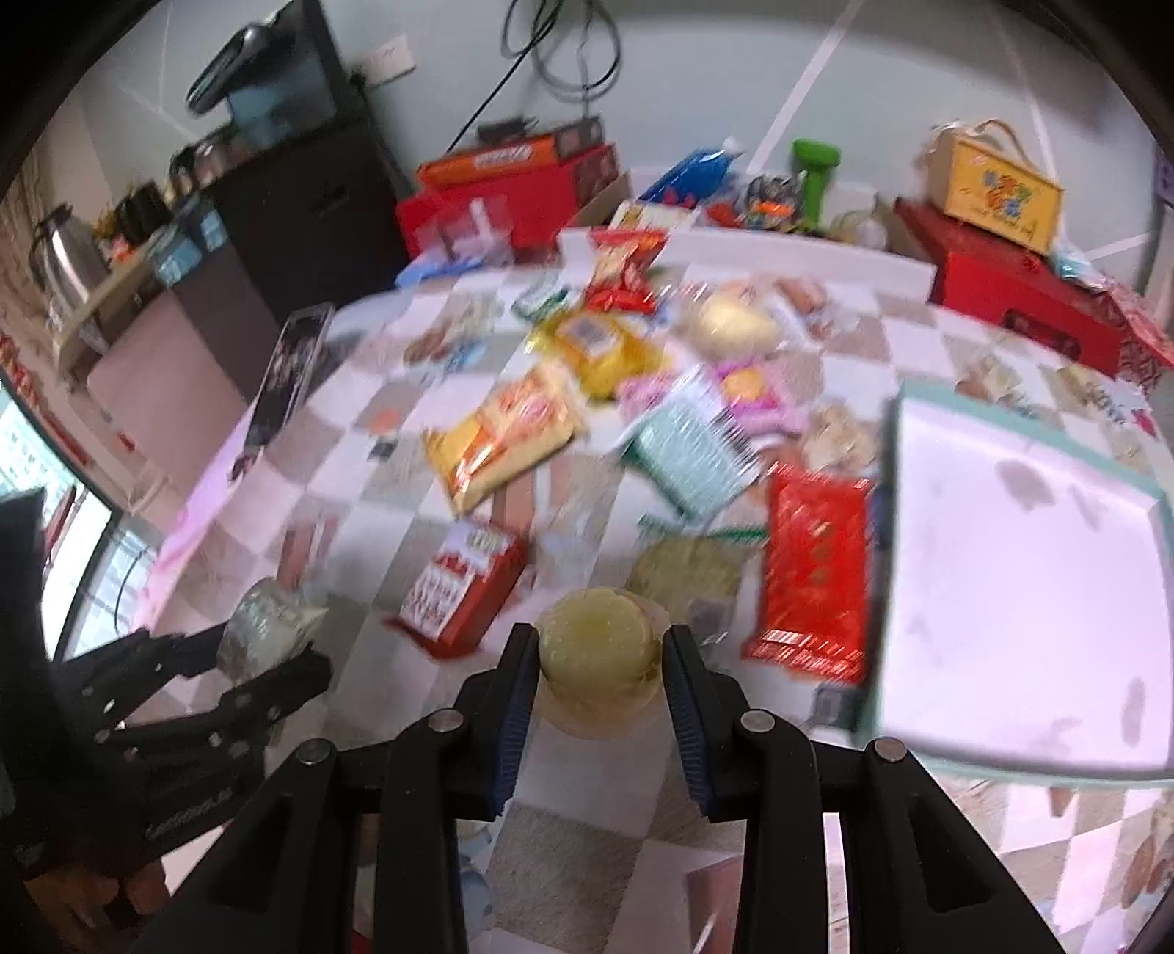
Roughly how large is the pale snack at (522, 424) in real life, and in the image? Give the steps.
Real size ~ 9.3 cm
Endpoints: (440, 475), (570, 396)
Size in pixels = sqrt((570 - 440)**2 + (475 - 396)**2) = 152 px
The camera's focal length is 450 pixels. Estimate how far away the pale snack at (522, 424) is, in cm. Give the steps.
Distance = focal length * real size / size in pixels = 450 * 9.3 / 152 = 27.5 cm
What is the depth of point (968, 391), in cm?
26.0
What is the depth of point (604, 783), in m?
0.173
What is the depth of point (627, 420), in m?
0.273
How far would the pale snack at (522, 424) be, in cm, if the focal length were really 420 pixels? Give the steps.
Distance = focal length * real size / size in pixels = 420 * 9.3 / 152 = 25.7 cm
